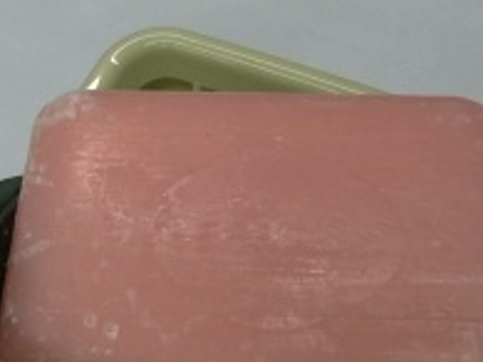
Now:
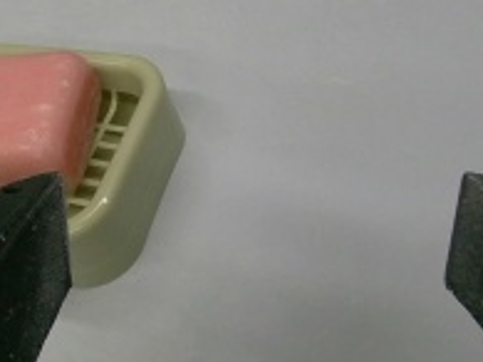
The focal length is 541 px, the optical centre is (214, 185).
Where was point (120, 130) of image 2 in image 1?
hidden
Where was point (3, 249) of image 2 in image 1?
on the gripper
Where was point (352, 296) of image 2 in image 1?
out of view
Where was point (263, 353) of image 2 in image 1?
out of view
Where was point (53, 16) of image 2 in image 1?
out of view
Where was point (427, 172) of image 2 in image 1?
out of view
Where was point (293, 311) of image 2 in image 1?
out of view
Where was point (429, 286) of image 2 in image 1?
out of view
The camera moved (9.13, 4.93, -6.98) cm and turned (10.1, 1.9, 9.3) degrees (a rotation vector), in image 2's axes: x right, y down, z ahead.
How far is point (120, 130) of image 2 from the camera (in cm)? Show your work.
In image 1: hidden, so can't triangulate
Estimated depth ≈ 21.3 cm
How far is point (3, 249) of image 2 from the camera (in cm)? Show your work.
In image 1: it moves with the camera, so can't triangulate
Estimated depth ≈ 7.5 cm
